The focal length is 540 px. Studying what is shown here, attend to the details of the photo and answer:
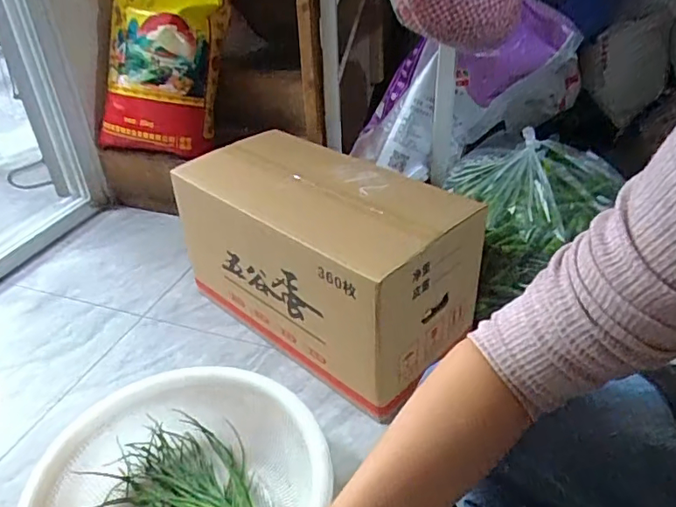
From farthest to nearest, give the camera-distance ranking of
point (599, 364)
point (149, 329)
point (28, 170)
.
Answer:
point (28, 170) → point (149, 329) → point (599, 364)

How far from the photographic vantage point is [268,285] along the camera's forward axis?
3.415 ft

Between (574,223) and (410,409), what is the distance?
2.845ft

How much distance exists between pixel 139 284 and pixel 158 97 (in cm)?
51.8

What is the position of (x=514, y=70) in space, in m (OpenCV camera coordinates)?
(0.387, -0.402, 1.182)

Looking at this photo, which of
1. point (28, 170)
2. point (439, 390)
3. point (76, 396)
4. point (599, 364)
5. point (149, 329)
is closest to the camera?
point (599, 364)

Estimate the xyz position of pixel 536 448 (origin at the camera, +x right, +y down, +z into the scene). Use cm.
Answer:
(15.8, 15.6, 43.0)

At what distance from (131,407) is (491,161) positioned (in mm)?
880

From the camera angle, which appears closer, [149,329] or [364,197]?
[364,197]

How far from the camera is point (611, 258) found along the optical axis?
301 mm

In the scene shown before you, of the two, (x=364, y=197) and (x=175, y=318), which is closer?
(x=364, y=197)

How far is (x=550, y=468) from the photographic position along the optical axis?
428 mm

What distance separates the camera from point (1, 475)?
0.920m

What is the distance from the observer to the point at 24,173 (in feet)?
6.095

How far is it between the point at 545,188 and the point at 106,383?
96.1 cm

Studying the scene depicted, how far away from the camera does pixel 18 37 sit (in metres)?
1.380

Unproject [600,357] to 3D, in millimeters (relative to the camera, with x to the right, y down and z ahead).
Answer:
(157, 62, 322)

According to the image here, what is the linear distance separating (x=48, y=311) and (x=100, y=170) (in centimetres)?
49.7

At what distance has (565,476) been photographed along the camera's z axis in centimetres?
42.6

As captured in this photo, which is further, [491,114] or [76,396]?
[491,114]

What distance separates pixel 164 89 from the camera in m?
1.437

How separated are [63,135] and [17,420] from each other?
81.4 centimetres

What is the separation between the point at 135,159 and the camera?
1557mm
